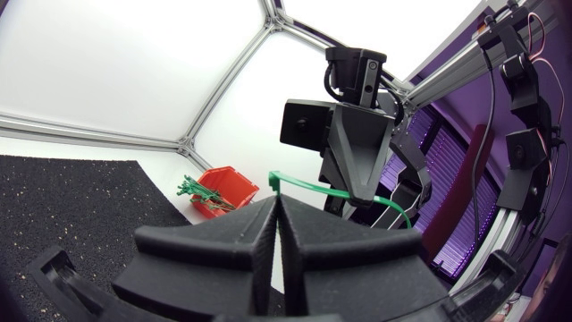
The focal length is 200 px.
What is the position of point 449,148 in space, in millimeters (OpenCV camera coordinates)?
(2428, 41, 2117)

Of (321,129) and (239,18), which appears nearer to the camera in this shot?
(321,129)

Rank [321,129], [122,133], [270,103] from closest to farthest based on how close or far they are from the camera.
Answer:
1. [321,129]
2. [122,133]
3. [270,103]

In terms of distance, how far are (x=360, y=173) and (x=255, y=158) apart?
2.488 ft

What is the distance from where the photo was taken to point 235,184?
0.734m

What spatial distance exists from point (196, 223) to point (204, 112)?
0.536 m

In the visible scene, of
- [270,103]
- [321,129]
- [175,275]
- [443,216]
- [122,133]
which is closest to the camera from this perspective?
[175,275]

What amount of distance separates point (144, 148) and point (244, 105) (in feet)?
1.510

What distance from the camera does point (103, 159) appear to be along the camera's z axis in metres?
0.401

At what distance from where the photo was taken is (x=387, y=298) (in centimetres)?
3.0

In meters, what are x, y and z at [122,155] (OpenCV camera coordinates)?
(-0.481, 0.028, 0.497)

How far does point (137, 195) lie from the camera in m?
0.396

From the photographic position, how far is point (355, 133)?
5.66 inches

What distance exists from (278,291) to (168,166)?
555 mm

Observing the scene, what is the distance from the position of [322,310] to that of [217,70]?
0.903 m

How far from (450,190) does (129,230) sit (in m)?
2.864

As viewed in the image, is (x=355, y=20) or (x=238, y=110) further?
(x=238, y=110)

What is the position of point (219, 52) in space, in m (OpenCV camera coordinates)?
(-0.238, -0.383, 0.745)

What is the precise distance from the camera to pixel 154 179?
20.85 inches

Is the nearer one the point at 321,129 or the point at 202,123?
the point at 321,129

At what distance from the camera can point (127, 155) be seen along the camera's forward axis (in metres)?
0.517

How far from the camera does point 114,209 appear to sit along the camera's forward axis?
0.986ft

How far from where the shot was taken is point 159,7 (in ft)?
1.270
